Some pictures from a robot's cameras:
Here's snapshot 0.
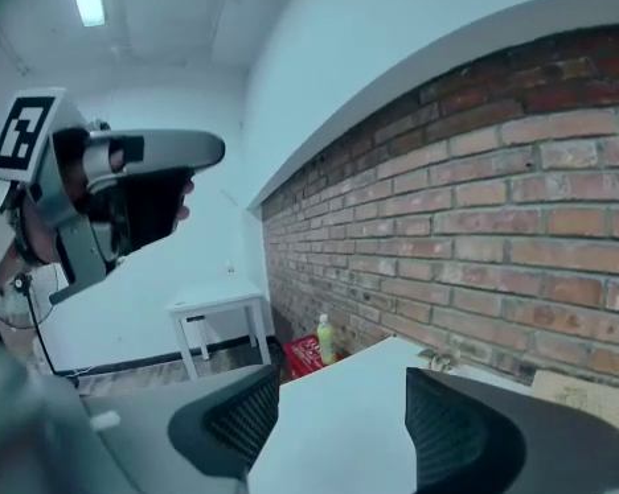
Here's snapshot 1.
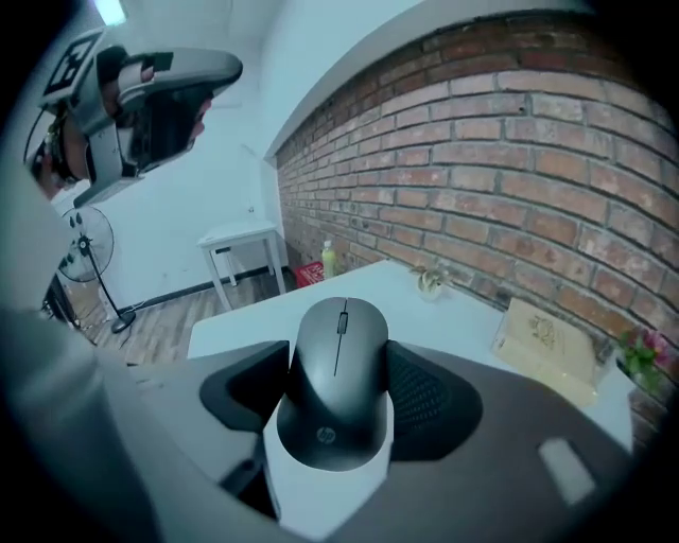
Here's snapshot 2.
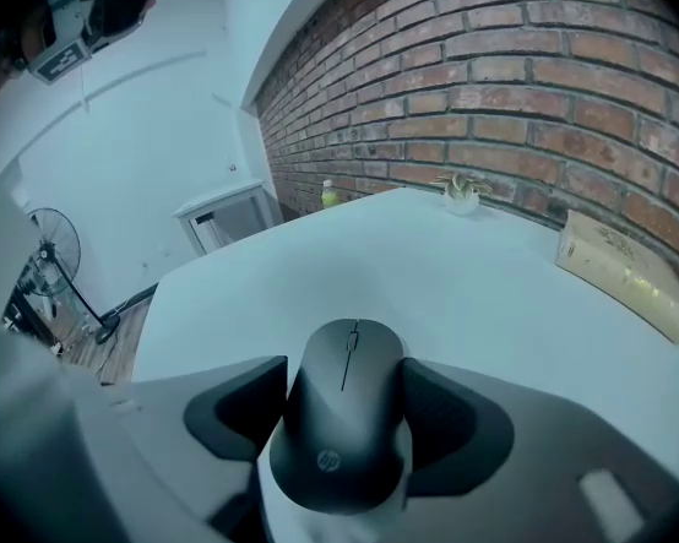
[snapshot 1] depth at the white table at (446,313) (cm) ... 30.3
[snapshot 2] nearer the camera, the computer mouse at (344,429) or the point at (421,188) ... computer mouse at (344,429)
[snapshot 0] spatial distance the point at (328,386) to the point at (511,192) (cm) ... 53.9
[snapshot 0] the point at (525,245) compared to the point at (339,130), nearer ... point at (525,245)
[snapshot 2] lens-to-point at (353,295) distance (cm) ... 16.8
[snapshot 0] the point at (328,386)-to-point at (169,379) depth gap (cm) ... 103.8
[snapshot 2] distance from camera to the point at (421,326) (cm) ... 13.0
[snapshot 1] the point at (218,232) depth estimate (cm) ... 112.6
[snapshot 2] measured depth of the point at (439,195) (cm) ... 39.3
